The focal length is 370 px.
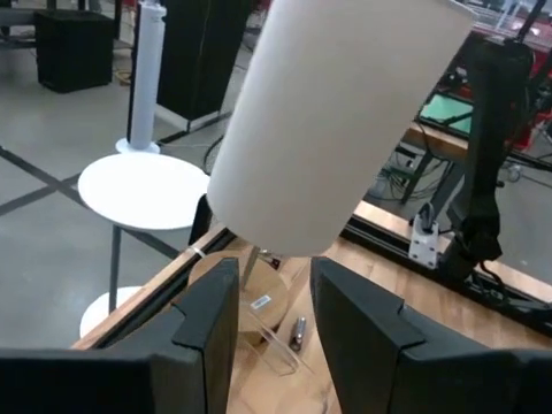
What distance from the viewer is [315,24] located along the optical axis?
0.253 meters

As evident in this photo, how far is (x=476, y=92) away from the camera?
0.540 metres

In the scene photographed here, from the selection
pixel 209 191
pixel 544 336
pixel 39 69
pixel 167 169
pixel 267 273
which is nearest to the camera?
pixel 209 191

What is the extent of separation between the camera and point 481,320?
0.642m

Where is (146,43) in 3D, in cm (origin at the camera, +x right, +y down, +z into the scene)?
(-75.5, -95.4, 211.3)

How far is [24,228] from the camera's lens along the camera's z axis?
1673 mm

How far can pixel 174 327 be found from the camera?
64 mm

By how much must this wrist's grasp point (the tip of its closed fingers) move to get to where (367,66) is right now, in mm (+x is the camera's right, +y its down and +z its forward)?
(61, -117, 152)

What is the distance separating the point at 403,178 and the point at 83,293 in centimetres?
231.4

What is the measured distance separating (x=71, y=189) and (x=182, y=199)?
130.4cm

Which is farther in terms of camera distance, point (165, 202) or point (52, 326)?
point (52, 326)

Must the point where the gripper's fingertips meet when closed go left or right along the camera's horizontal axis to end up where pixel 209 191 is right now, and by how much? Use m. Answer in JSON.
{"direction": "left", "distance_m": 0.070}

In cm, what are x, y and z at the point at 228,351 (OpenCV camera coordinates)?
(-1.1, 3.3, 8.3)

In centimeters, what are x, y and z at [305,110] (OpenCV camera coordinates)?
(2.1, -7.2, 28.3)

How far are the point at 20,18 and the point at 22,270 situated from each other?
2.488 m

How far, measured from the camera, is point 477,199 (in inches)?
24.05

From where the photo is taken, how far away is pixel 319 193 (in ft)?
1.067

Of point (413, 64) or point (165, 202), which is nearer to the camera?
point (413, 64)

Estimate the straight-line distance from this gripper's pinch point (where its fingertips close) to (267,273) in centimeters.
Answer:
43.1

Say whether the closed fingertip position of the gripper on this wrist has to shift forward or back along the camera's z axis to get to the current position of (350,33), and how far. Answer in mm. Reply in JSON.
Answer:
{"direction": "forward", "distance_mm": 141}

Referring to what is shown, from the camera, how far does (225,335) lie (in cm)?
7.8

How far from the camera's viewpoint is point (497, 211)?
2.028ft

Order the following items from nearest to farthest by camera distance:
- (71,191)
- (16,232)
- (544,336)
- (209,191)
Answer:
(209,191), (544,336), (16,232), (71,191)

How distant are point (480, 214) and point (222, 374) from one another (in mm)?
633

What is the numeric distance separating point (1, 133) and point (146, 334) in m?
2.862

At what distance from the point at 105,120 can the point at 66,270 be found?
1.627m

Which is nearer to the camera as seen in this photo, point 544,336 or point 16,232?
point 544,336
